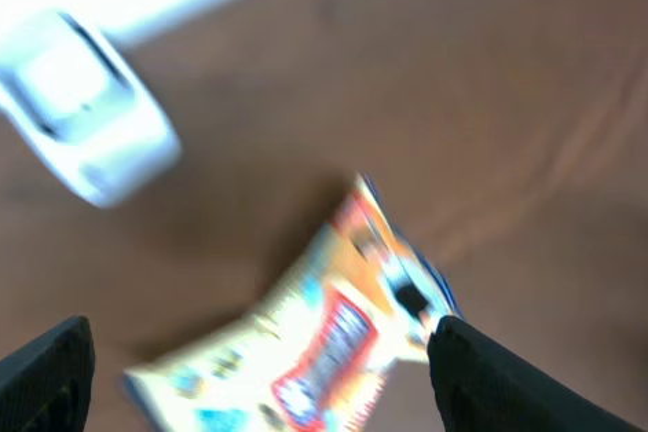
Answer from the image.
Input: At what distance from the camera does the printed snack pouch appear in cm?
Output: 27.1
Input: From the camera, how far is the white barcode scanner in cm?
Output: 33.0
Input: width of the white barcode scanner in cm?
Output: 9.1
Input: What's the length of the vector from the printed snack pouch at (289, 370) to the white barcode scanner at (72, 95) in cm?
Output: 24.5
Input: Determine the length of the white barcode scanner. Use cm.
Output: 15.0
